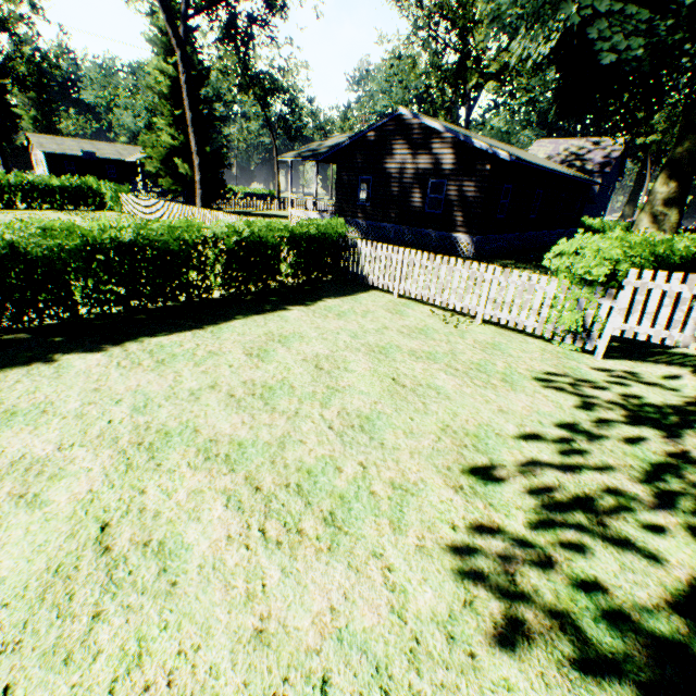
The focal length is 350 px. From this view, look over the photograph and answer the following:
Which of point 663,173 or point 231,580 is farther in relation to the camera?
point 663,173

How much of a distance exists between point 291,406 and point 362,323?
360cm

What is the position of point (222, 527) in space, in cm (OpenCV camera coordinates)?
(-108, 155, 301)

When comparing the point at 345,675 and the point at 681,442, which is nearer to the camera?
the point at 345,675

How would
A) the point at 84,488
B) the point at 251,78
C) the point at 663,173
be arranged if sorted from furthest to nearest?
the point at 251,78 → the point at 663,173 → the point at 84,488

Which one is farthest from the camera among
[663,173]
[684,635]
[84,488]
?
[663,173]

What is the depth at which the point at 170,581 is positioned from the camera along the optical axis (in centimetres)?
258

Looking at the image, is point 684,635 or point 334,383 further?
point 334,383

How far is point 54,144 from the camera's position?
48469 millimetres

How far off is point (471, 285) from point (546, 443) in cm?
480

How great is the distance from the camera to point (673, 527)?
3.35 m

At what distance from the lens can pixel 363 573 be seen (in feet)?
8.97

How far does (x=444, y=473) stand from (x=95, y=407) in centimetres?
434

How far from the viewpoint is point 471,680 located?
218 cm

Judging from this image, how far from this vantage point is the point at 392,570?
2773 millimetres

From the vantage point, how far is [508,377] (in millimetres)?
5957

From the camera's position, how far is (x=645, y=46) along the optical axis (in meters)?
13.2

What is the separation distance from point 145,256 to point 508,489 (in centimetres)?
724

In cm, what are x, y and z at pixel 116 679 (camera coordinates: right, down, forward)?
(-137, 196, 206)

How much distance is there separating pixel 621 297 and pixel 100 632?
27.2 feet

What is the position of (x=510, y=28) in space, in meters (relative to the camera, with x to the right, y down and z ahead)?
(9.39, -18.43, 20.09)

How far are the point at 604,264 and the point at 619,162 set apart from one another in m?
57.4

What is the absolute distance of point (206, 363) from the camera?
5.66m
